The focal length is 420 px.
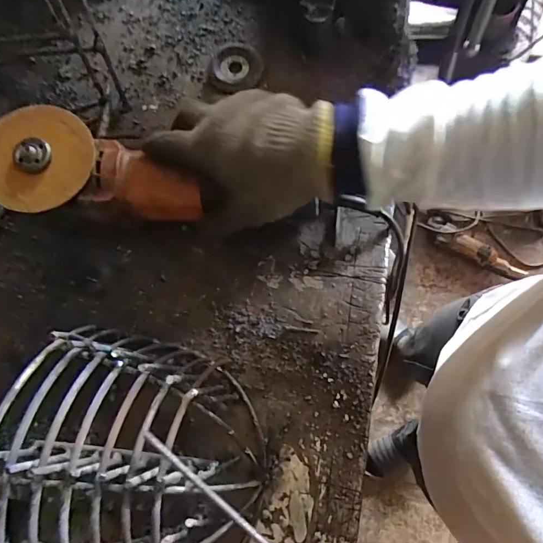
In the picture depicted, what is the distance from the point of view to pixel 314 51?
504 mm

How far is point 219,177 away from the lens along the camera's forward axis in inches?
13.68

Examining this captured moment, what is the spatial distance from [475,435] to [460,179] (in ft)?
0.62

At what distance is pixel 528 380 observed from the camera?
245mm

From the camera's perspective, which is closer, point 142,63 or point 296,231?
point 296,231

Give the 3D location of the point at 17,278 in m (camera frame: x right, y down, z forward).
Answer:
(-0.253, 0.012, 0.461)

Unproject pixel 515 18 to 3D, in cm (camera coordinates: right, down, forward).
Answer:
(66.0, -66.7, 115.2)

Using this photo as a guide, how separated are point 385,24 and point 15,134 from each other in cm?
37.7

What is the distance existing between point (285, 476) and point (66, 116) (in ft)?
1.20

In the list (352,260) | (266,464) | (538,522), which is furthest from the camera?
(352,260)

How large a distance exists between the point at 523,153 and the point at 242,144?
0.20m

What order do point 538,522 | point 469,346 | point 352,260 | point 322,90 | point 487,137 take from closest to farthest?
point 538,522 → point 487,137 → point 469,346 → point 352,260 → point 322,90

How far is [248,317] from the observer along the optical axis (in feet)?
1.37

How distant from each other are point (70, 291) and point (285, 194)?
255 mm

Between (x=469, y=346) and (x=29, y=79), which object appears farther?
(x=29, y=79)

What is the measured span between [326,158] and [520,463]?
0.24m

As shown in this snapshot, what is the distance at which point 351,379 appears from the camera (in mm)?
378

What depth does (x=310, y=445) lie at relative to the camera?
1.196 feet

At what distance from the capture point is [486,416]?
262 mm

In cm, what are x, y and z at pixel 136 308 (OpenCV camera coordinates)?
(-13.1, 4.0, 43.7)

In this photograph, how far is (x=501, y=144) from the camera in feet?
0.95

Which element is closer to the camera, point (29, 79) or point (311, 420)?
point (311, 420)

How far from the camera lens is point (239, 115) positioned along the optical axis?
1.116 feet
